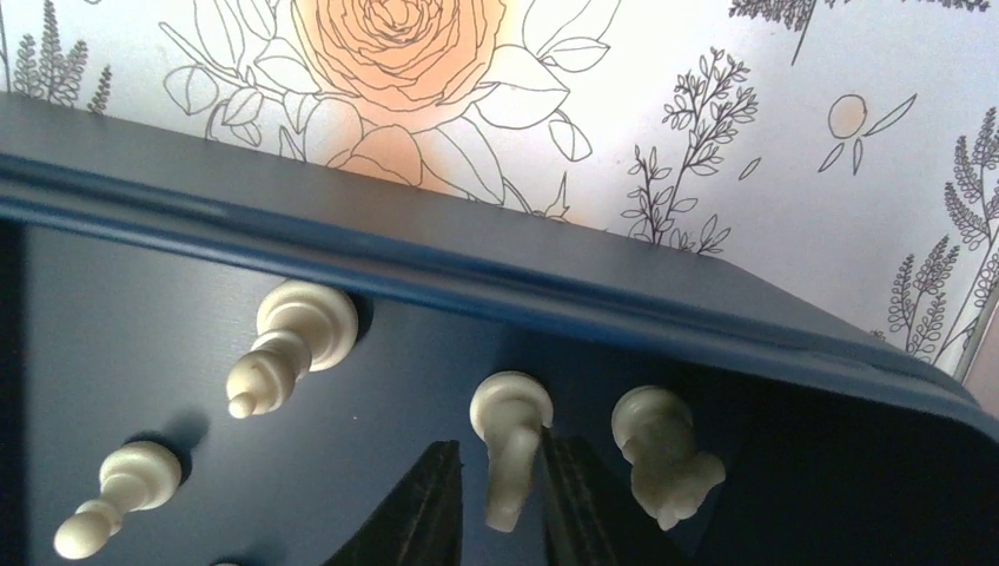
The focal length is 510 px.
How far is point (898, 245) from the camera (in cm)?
10.8
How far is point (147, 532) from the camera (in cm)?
12.1
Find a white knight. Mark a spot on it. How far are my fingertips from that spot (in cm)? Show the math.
Where the fingertips would meet: pixel (511, 467), depth: about 9.5 cm
White knight: pixel (666, 454), depth: about 9.7 cm
Forward = object depth - fingertip depth = 9.7 - 9.5 = 0.2 cm
Right of the fingertips: about 3.0 cm
Down from the fingertips: about -0.2 cm
Total distance = sqrt(forward^2 + right^2 + down^2) = sqrt(0.2^2 + 3.0^2 + (-0.2)^2) = 3.0 cm
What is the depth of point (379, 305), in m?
0.11
